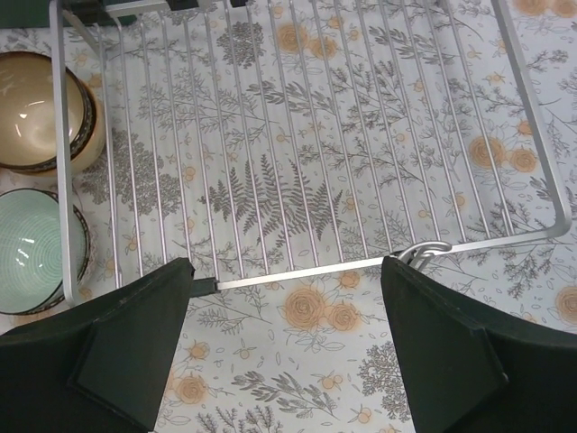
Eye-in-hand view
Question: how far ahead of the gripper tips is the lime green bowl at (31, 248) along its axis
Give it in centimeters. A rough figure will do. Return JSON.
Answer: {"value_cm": 12}

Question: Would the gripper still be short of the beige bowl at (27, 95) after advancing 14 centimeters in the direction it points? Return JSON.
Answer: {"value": true}

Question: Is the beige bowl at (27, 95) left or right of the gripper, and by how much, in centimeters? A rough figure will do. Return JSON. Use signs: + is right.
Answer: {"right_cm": -26}

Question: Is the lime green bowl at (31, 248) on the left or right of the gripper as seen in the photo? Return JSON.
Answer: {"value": "left"}

